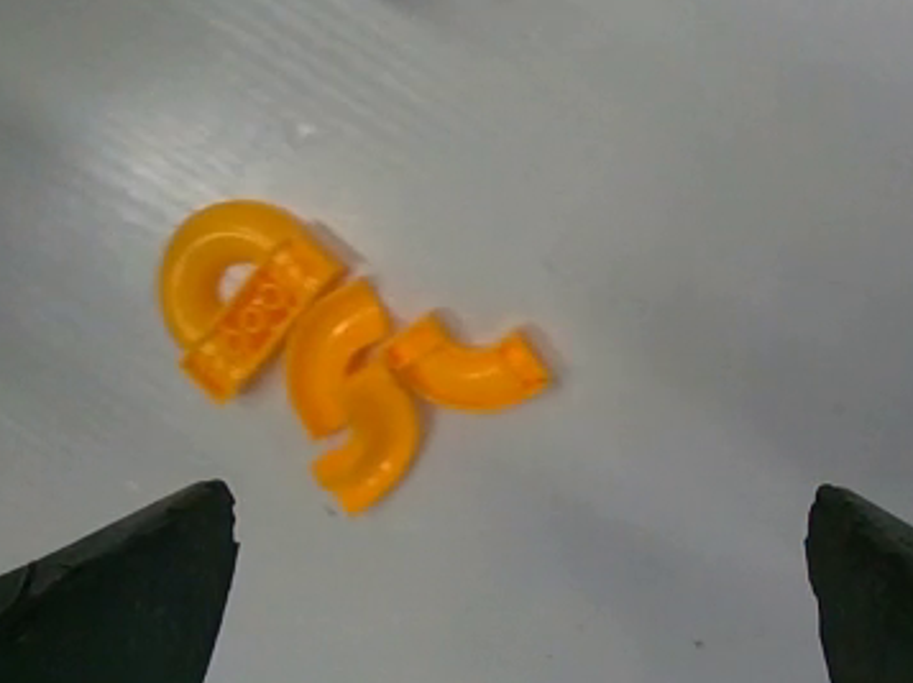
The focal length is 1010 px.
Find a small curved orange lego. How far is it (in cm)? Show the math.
Position in the image: (228, 338)
Edges: (176, 342), (297, 221)
Apparent size = sqrt((297 - 176)^2 + (342 - 221)^2) = 171 px
Physical size ≈ 4.5 cm
Depth = focal length * physical size / apparent size = 1010 * 4.5 / 171 = 26.6 cm
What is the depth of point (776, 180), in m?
0.241
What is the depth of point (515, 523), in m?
0.270
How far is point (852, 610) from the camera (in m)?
0.126
